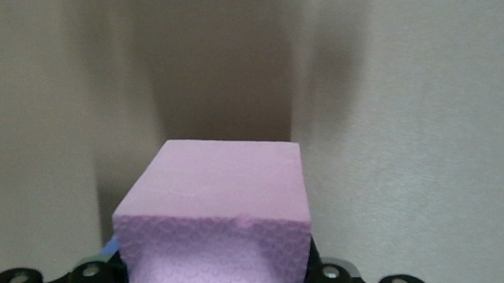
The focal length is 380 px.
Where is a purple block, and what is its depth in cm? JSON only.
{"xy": [211, 226], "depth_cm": 11.0}
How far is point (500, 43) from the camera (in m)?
0.157
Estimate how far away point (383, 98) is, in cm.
17.2
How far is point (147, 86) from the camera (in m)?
0.194
